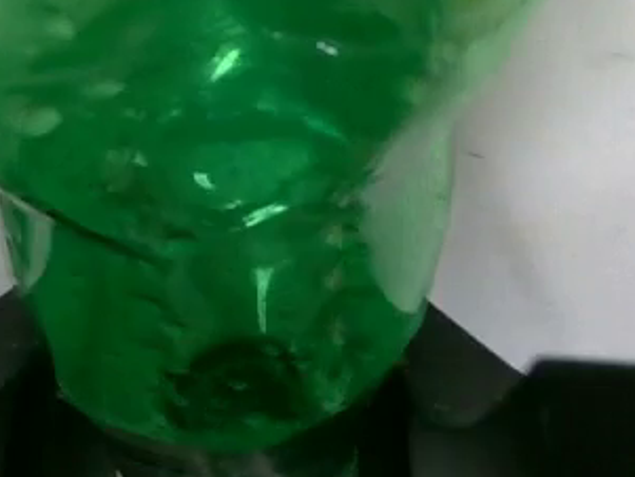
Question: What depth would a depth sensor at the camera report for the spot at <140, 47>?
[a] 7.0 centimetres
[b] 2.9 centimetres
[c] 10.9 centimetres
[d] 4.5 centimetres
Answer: a

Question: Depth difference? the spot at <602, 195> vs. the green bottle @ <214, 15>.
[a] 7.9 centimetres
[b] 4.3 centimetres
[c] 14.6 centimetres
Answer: a

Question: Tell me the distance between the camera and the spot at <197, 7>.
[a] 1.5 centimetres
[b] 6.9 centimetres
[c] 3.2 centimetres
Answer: b

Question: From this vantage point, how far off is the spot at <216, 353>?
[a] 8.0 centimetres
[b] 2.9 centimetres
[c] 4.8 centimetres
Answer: a

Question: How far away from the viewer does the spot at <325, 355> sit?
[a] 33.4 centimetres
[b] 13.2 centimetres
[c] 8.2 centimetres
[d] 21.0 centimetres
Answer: c

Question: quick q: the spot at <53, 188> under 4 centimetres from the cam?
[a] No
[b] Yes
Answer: a

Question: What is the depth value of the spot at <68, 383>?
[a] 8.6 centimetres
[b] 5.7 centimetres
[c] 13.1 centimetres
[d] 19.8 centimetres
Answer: a

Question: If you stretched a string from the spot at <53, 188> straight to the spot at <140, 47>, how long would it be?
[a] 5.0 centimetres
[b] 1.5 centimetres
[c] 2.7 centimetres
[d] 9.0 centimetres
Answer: b

